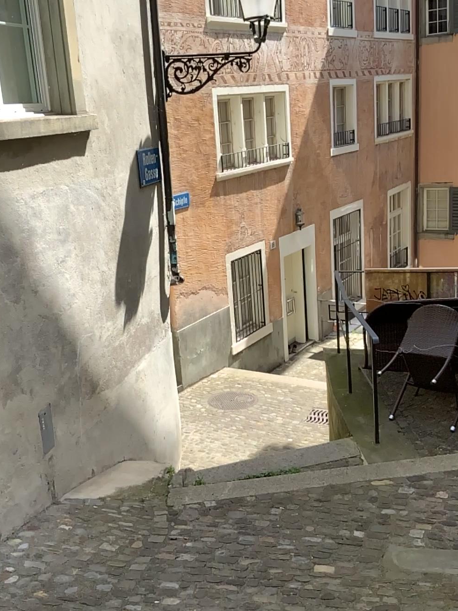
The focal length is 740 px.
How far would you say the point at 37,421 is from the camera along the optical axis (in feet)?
15.1

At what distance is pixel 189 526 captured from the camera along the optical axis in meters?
4.35

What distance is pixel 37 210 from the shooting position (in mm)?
4486

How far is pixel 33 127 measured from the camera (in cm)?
429

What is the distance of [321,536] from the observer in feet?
13.5

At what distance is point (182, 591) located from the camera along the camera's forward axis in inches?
138

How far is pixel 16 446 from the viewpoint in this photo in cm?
434

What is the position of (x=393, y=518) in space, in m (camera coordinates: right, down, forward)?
(0.95, 1.24, 4.34)

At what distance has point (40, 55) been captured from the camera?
183 inches

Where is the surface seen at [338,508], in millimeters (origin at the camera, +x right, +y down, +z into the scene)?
(664, 1237, 4549)

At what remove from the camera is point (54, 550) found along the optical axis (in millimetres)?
3965
